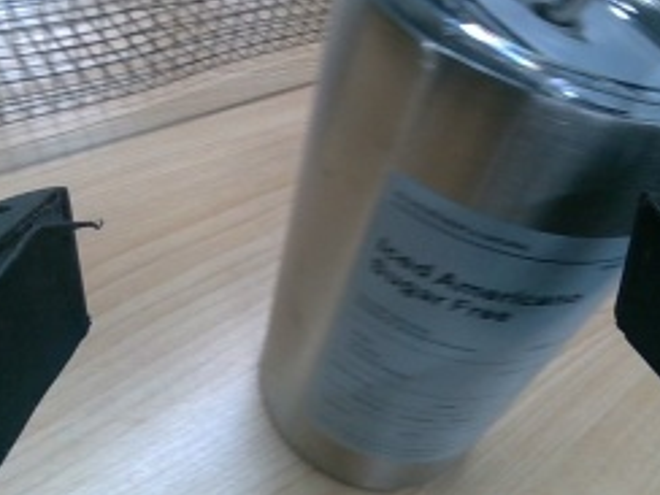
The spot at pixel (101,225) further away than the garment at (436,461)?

can't see any garment

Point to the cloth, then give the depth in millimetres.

not in the image

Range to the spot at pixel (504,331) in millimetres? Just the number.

138

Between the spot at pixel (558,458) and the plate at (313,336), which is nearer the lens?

no plate in this image

